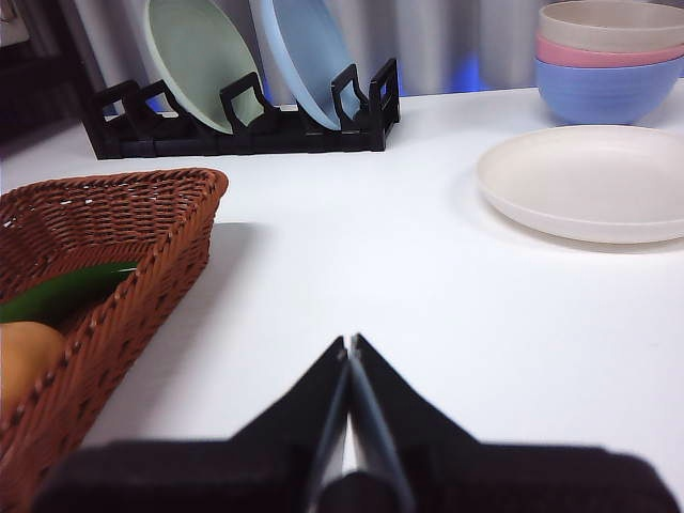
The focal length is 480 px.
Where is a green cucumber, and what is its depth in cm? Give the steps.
Position in the image: (66, 291)
Opposite edges: (60, 275), (77, 310)
Size in the image = √((77 − 60)² + (310 − 275)²) = 39 px
Actual size ≈ 2.6 cm
Depth = focal length × actual size ÷ size in the image = 480 × 2.6 ÷ 39 = 32.0 cm
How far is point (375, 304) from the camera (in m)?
0.322
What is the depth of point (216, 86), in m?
0.628
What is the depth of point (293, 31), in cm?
57.5
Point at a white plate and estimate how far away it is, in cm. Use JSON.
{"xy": [587, 182], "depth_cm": 41.8}
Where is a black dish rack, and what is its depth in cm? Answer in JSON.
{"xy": [267, 141], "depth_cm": 60.1}
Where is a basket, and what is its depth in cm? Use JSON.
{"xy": [100, 230], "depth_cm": 41.3}
